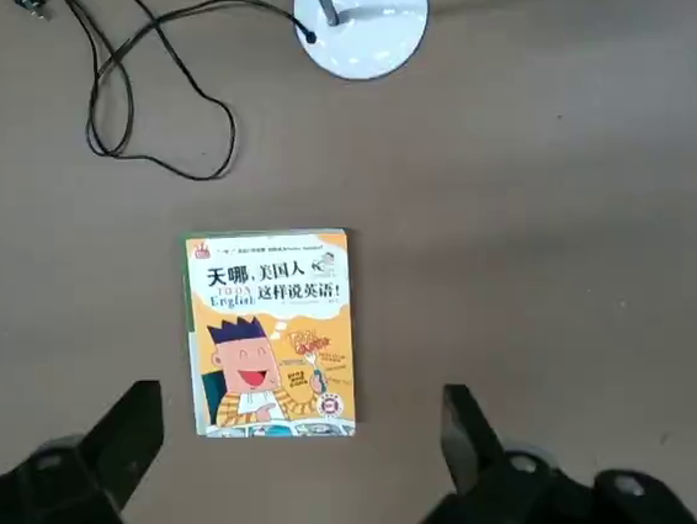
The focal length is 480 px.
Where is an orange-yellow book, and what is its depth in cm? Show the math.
Position in the image: (266, 292)
Edge pixels: (265, 232), (272, 435)
Apparent span = sqrt((272 - 265)^2 + (435 - 232)^2) = 203 px
Real span ≈ 24.2 cm
Depth = focal length * real span / apparent span = 480 * 24.2 / 203 = 57.2 cm
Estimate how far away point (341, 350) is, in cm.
54.4
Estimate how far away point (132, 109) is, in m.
0.544
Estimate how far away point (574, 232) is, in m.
0.536
